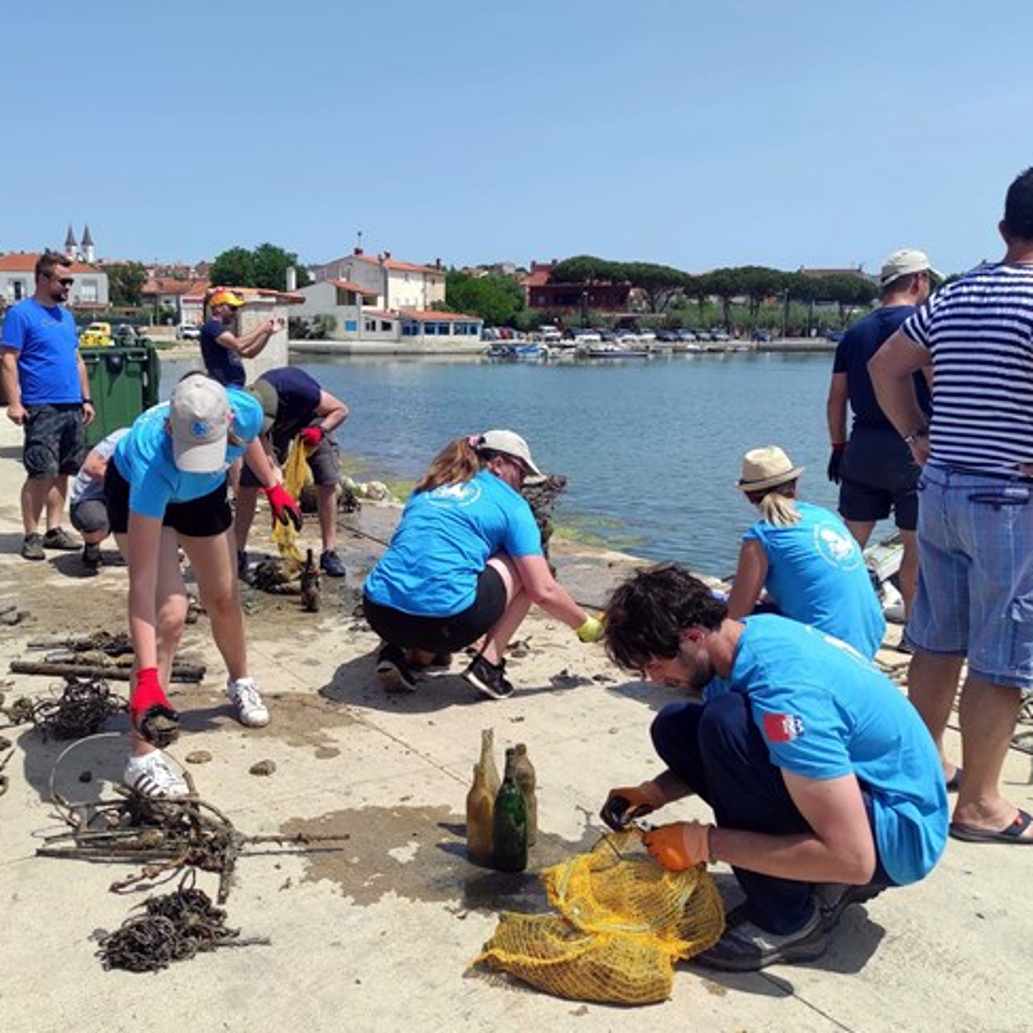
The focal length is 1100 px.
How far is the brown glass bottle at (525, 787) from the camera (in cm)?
350.7
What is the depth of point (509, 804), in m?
3.422
